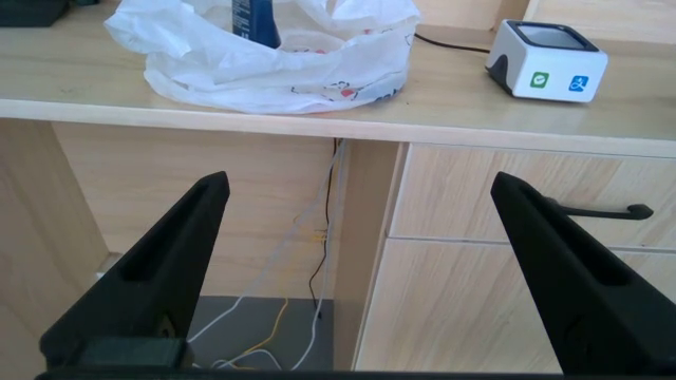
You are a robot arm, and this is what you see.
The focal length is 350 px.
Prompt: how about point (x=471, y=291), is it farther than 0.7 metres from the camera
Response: No

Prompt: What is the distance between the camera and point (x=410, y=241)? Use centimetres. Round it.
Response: Depth: 43 centimetres.

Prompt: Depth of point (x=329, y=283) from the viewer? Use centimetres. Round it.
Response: Roughly 113 centimetres.

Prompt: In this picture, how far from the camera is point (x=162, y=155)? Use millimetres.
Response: Estimated at 859 millimetres.

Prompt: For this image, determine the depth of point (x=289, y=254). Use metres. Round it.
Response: Somewhere near 1.06 metres.

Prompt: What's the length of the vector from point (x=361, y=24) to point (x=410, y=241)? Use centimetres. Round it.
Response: ~27 centimetres

